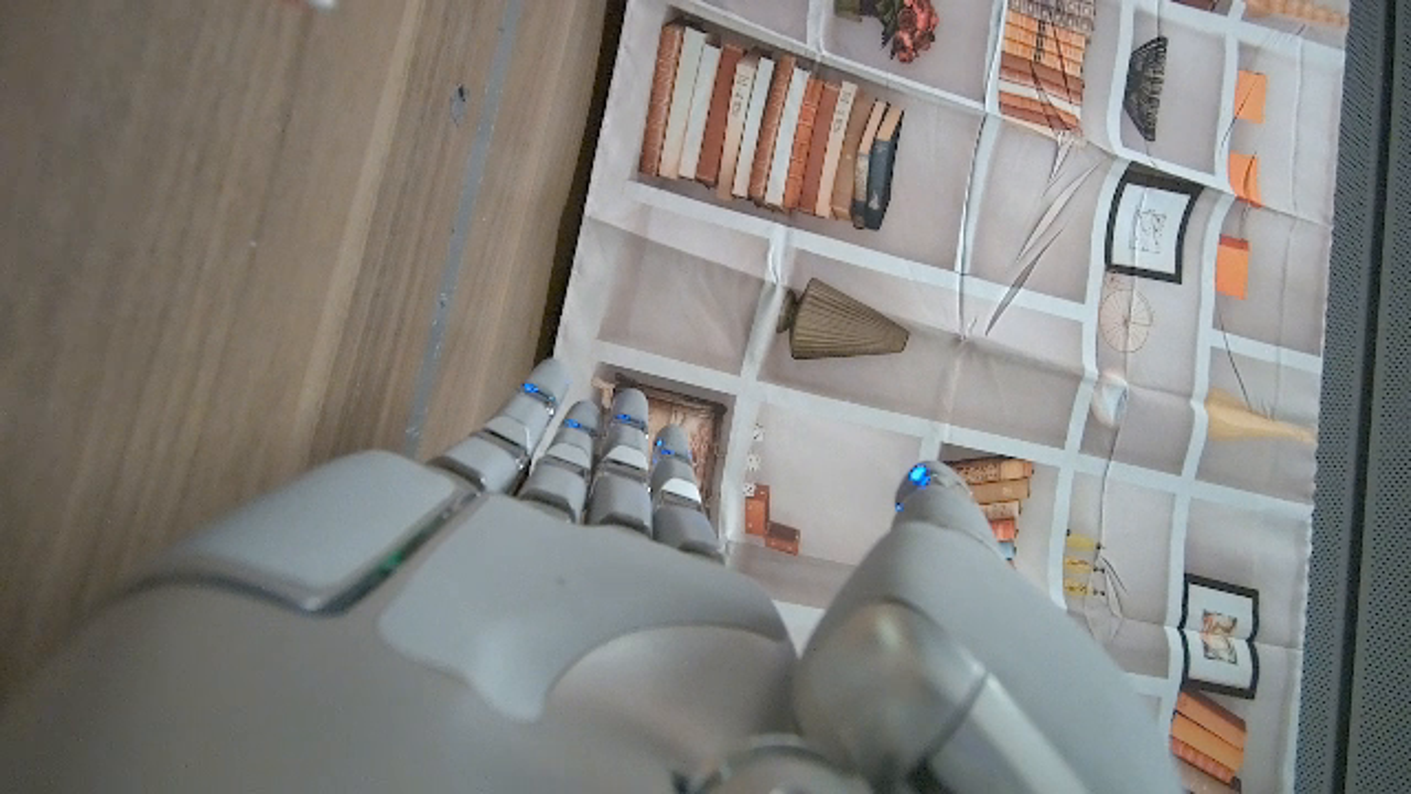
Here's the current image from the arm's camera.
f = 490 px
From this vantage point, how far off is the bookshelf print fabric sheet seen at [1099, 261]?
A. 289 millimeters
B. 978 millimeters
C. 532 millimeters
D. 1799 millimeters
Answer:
C
